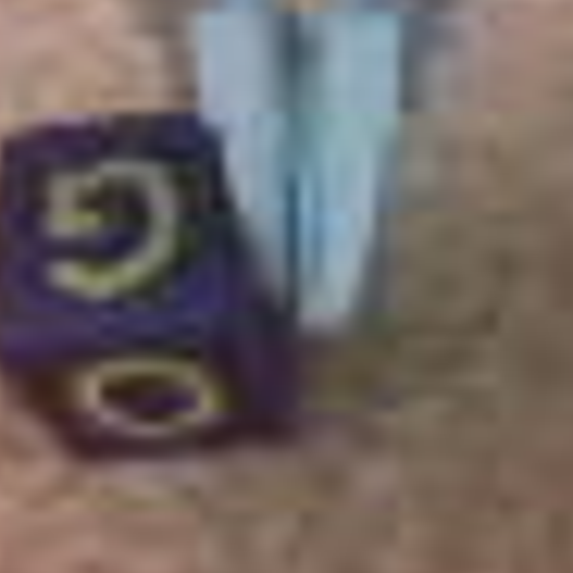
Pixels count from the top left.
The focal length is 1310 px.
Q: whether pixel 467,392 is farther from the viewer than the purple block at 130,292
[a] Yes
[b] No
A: a
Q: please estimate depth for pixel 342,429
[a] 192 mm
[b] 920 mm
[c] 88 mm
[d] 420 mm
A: a
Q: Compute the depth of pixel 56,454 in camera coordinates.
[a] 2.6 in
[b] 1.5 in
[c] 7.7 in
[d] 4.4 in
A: c
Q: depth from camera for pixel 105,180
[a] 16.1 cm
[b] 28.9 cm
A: a
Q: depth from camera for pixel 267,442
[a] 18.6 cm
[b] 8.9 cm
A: a
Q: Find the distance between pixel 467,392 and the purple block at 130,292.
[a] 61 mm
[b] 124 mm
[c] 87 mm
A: a
